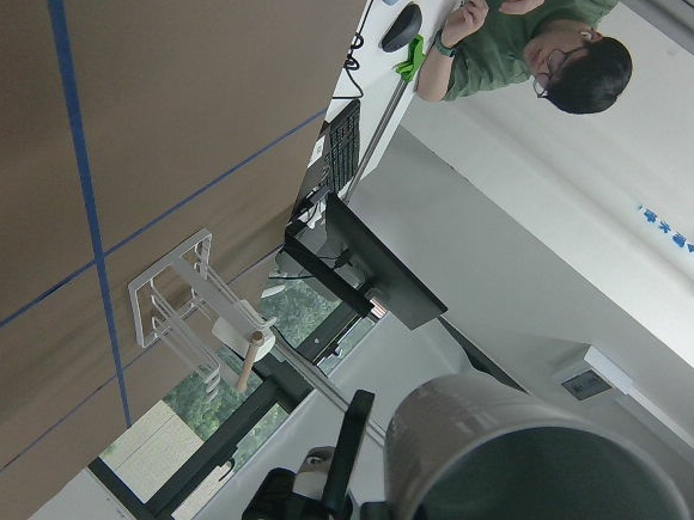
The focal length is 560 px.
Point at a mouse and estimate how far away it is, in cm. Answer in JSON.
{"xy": [407, 24], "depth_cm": 109.8}
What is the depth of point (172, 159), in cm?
58.6
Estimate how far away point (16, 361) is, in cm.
62.1
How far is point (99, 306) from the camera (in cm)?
69.7
